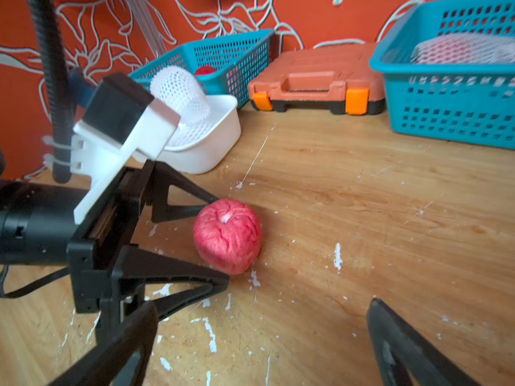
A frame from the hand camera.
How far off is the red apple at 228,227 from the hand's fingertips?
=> 4.8 inches.
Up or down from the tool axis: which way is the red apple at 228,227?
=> Down.
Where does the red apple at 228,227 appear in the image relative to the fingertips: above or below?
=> Above.
